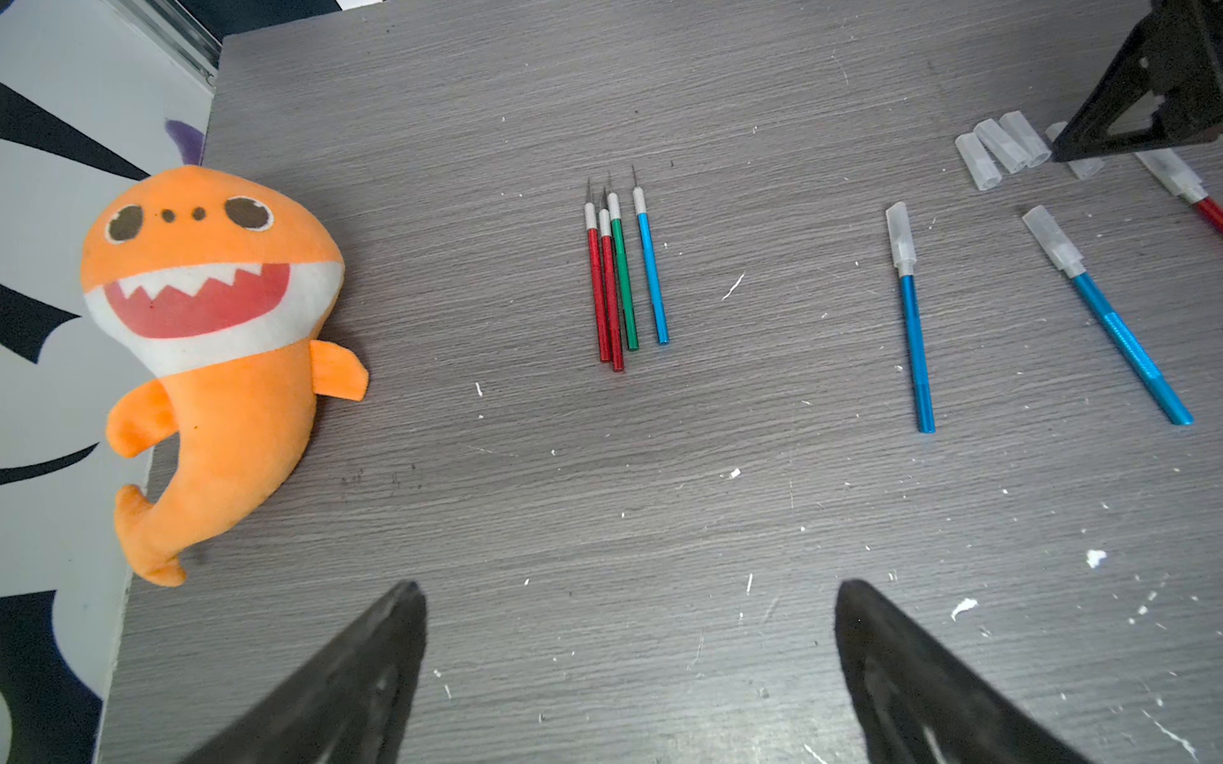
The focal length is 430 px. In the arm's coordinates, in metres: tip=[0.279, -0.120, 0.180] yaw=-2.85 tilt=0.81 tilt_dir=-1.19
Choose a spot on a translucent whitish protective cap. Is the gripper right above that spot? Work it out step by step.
Translucent whitish protective cap: at (987, 176)
Where the gripper would land: (650, 558)
Error right in the image ≈ 0.232 m
Error up in the image ≈ 0.225 m
Image right, in the arm's axes = (cos(yaw), sin(yaw)) = (cos(-2.85), sin(-2.85)) = (-0.958, -0.287)
Image up, in the arm's axes = (-sin(yaw), cos(yaw)) = (0.287, -0.958)
Move = error right × image right + error up × image up = 0.232 × (-0.958, -0.287) + 0.225 × (0.287, -0.958) = (-0.158, -0.282) m
New position = tip + move = (0.279, -0.120) + (-0.158, -0.282) = (0.121, -0.402) m
Distance to move = √((-0.158)² + (-0.282)²) = 0.323 m
Lined up (within 0.02 m)? 0.323 ≥ 0.02, so no
